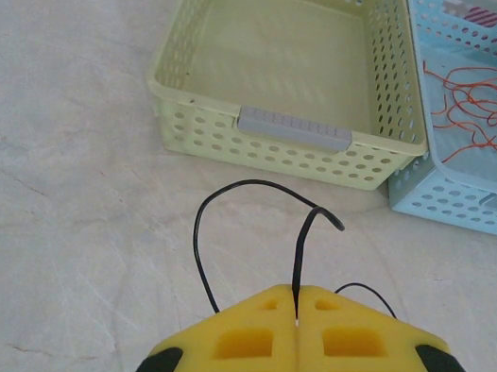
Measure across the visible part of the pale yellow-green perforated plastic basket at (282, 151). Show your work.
Real size ≈ 20.7 cm
Edges: (170, 27), (416, 78)
Size in the image = √((416 - 170)² + (78 - 27)²) = 251 px
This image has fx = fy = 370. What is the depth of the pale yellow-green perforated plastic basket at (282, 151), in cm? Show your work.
Depth = focal length × real size / size in the image = 370 × 20.7 / 251 = 30.5 cm
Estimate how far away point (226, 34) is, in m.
0.401
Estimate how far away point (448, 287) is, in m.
0.311
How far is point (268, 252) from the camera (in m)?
0.286
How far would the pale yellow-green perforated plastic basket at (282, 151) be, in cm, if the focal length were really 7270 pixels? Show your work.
Depth = focal length × real size / size in the image = 7270 × 20.7 / 251 = 599.6 cm
